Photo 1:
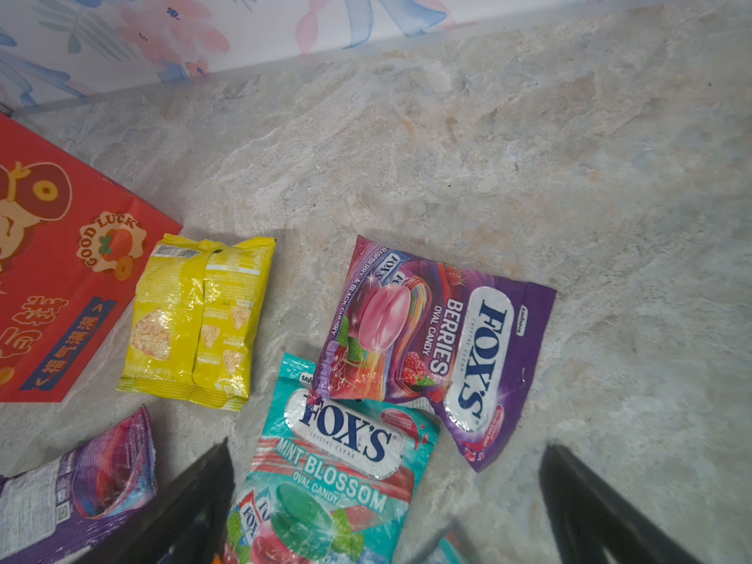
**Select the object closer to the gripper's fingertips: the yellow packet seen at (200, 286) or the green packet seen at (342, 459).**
The green packet

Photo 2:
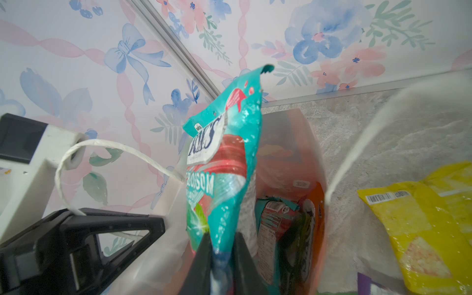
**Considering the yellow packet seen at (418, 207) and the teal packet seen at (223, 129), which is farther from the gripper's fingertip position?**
The yellow packet

